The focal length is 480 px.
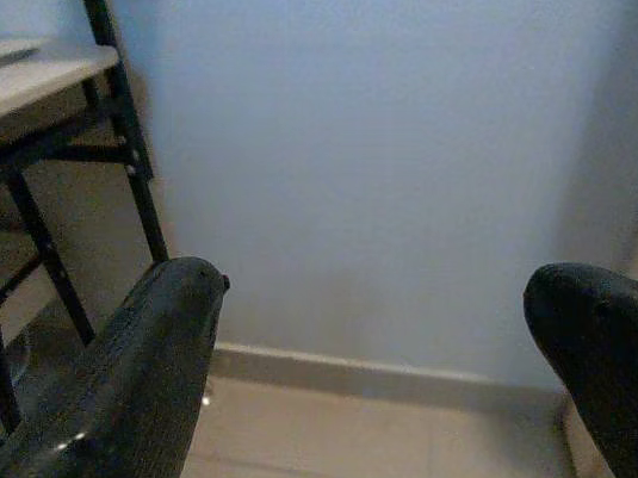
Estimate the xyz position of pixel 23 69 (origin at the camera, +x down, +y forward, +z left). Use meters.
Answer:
(-0.190, 0.559, 0.331)

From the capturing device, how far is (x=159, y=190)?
2.636 ft

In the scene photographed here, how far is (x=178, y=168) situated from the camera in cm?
77.4

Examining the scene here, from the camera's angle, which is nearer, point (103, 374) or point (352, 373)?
point (103, 374)

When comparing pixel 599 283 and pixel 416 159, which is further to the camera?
pixel 416 159

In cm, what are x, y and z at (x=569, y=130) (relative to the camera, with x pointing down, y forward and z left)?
(-13.7, 60.0, -31.7)

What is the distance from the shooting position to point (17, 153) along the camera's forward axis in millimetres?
516

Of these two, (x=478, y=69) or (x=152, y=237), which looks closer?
(x=478, y=69)

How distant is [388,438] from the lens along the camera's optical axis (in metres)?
0.916

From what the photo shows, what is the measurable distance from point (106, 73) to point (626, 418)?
26.02 inches

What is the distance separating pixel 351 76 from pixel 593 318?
59.8 centimetres

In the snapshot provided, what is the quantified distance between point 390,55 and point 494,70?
0.129 meters

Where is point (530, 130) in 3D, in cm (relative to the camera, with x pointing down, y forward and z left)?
(-14.0, 61.3, -27.2)

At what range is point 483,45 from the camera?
0.572 metres

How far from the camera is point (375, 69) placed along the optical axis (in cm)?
61.7

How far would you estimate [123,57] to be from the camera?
0.681 meters

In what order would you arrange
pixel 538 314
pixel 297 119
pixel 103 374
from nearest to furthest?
pixel 103 374 → pixel 538 314 → pixel 297 119

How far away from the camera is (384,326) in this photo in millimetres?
857

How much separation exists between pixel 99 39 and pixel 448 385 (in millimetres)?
792

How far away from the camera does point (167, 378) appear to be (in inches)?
2.81

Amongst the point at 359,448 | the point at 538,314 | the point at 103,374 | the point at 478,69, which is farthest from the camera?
the point at 359,448

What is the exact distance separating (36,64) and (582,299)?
25.46 inches
